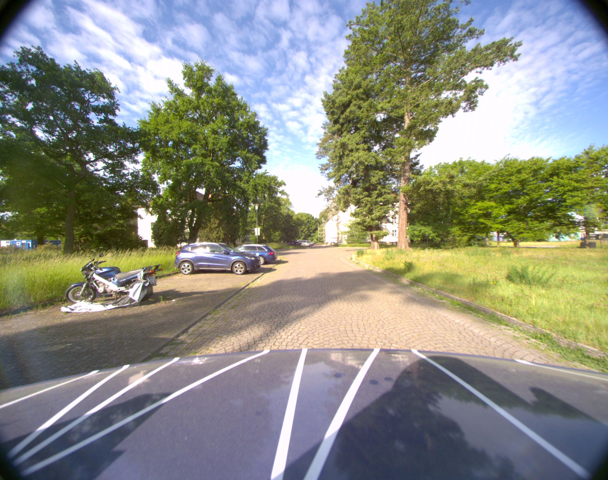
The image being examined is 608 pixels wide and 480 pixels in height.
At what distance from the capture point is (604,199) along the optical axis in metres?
18.4

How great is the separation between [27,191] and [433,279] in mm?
28834

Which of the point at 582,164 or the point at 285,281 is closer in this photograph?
the point at 285,281

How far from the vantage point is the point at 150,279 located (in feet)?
18.3

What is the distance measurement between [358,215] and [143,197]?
20.9m

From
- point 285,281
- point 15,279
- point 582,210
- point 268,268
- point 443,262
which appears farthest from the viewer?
point 582,210

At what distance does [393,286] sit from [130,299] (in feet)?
26.4

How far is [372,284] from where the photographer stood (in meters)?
8.19

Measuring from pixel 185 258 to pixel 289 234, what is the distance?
6749cm

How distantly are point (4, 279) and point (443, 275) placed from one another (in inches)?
526

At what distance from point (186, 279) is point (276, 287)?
5086mm

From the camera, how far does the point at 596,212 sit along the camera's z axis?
2004 centimetres

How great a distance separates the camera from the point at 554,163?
2155 centimetres

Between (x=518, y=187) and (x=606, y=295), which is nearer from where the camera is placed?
(x=606, y=295)

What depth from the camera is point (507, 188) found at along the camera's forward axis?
2325 centimetres

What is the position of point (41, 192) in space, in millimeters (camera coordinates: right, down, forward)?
(-22255, -4205, 18020)

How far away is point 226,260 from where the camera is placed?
10457mm

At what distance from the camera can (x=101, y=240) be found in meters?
26.8

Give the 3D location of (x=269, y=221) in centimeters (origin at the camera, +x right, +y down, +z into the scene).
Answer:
(-1077, -624, 6463)

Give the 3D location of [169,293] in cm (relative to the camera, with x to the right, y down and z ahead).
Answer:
(-468, 176, 737)

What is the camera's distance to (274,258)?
15.3 metres

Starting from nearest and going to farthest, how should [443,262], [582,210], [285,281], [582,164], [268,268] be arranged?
[285,281]
[443,262]
[268,268]
[582,210]
[582,164]

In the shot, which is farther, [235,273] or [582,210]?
[582,210]
